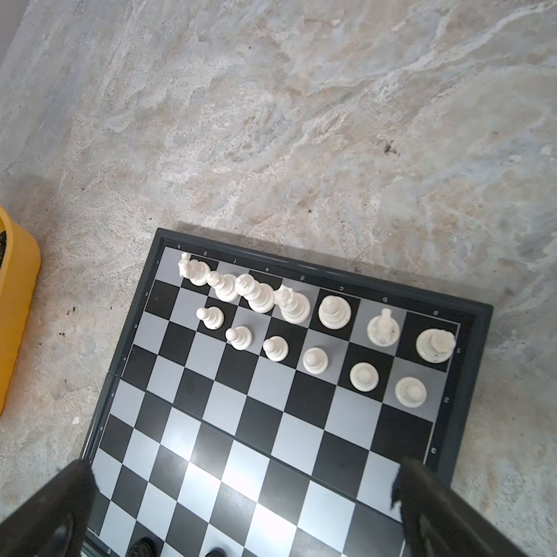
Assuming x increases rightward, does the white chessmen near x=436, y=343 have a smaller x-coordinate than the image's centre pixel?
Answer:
no
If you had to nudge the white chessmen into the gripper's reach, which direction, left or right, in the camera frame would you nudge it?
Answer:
left
